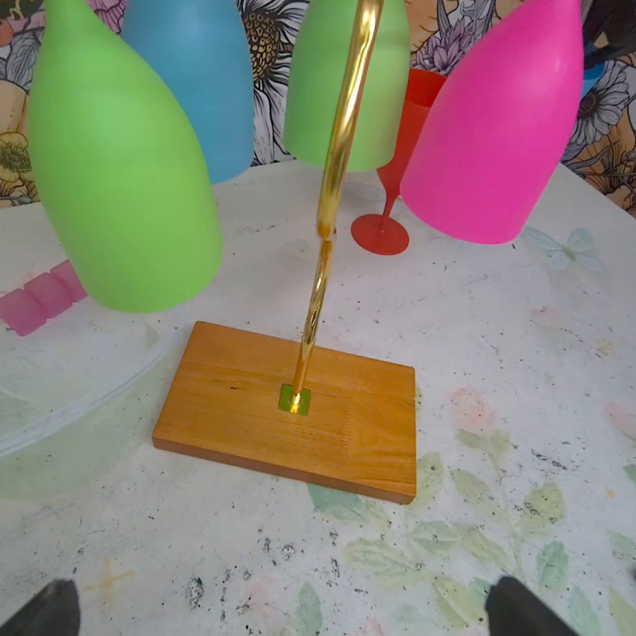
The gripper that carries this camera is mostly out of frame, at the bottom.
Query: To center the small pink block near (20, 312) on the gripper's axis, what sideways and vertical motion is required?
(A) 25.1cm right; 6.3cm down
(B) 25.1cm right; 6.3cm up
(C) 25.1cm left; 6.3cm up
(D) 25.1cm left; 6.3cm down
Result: (D) 25.1cm left; 6.3cm down
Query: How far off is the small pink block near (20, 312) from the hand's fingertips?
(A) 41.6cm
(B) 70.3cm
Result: (A) 41.6cm
